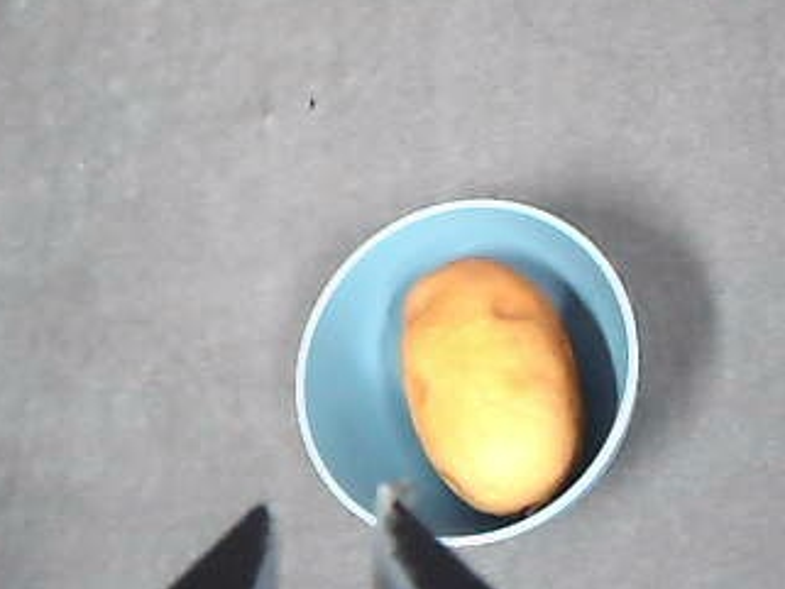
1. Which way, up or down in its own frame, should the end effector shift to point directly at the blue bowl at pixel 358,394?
To aim directly at the blue bowl at pixel 358,394, the end effector must shift, in its own frame, down.
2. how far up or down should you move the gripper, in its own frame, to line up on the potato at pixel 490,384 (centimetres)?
The gripper's vertical error to the potato at pixel 490,384, expressed in its own frame, is 7.7 centimetres down.
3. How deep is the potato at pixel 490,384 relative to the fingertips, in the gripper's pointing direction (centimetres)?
The along-axis distance from the fingertips to the potato at pixel 490,384 works out to 20.8 centimetres.
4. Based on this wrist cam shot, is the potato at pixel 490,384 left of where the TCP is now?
No
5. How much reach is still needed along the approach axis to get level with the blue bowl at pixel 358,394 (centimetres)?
Along the gripper's pointing direction, the blue bowl at pixel 358,394 lies ahead of the fingertips by 25.8 centimetres.
